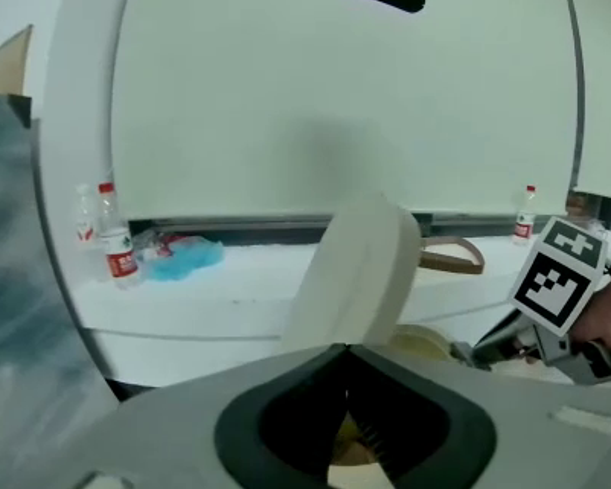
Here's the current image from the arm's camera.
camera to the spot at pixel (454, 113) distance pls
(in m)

Roughly 0.525 m.

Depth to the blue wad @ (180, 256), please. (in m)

Depth: 0.562 m.

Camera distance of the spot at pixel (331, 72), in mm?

About 486 mm from the camera.

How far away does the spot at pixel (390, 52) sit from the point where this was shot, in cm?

It's 46.5 cm away.

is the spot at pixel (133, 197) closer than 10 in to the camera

No.

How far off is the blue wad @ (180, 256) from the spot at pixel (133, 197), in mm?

Estimated: 221 mm.

